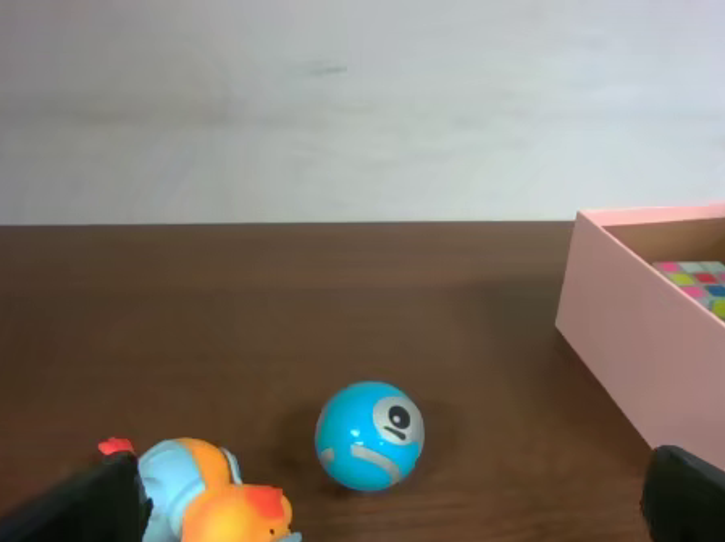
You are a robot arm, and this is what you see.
Input: From the wrist camera view, how far is the multicoloured cube from the fingertips, in inches?
Output: 14.5
Input: Along the line the hand is pointing, how far ahead of the fingertips does the blue ball lie, in inches?
Output: 5.3
Input: The blue ball is on the left or the right of the end effector?
Output: left
